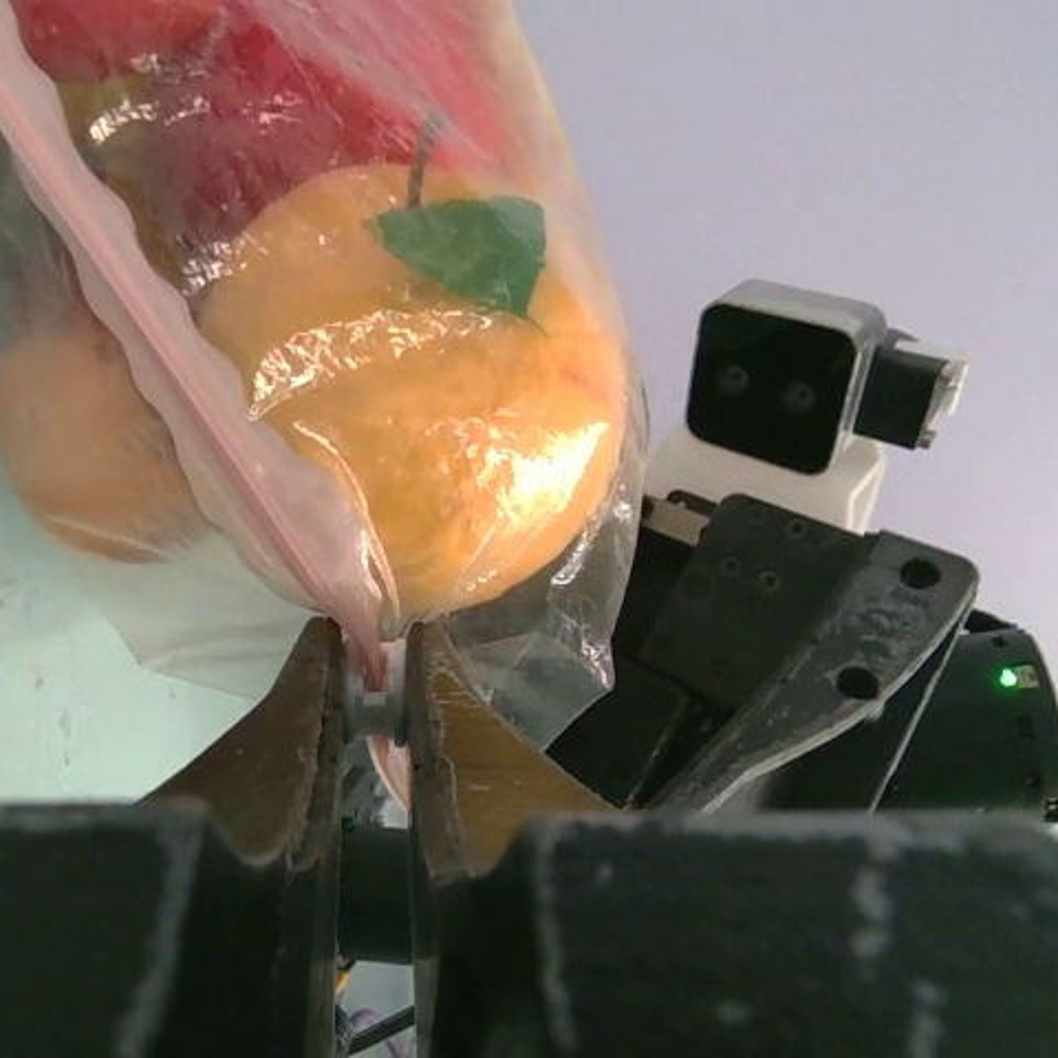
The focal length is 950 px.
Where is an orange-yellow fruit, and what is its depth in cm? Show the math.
Pixel: (448, 402)
Edges: (306, 183), (557, 554)
Size in the image = √((557 − 306)² + (554 − 183)²) = 448 px
Actual size ≈ 7.1 cm
Distance = focal length × actual size / size in the image = 950 × 7.1 / 448 = 15.1 cm
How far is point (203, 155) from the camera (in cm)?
13.6
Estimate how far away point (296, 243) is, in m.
0.139
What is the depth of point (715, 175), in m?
0.688
